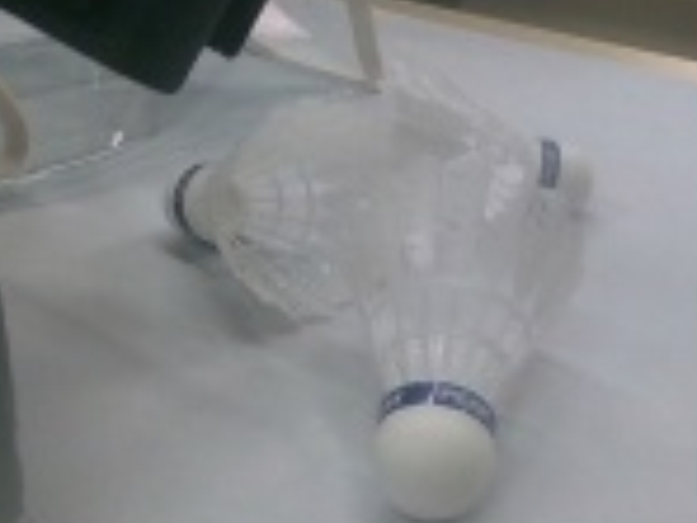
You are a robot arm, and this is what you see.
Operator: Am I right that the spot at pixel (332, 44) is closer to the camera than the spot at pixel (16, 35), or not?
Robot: yep
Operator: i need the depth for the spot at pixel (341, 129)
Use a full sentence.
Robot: The z-distance from the camera to the spot at pixel (341, 129) is 0.309 metres.
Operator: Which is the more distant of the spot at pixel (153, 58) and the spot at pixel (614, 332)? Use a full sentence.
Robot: Of the spot at pixel (153, 58) and the spot at pixel (614, 332), the one sitting further away is the spot at pixel (614, 332).
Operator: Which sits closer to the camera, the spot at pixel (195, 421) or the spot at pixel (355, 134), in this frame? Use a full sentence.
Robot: Of the spot at pixel (195, 421) and the spot at pixel (355, 134), the lower depth value goes to the spot at pixel (195, 421).
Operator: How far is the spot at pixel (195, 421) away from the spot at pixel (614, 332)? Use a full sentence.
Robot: A straight line from the spot at pixel (195, 421) to the spot at pixel (614, 332) would be 0.118 metres long.
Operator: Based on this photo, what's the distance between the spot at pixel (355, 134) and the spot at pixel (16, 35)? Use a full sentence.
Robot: The distance of the spot at pixel (355, 134) from the spot at pixel (16, 35) is about 0.338 metres.
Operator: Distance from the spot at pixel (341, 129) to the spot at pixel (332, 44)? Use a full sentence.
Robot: Between the spot at pixel (332, 44) and the spot at pixel (341, 129), the distance is 0.179 metres.
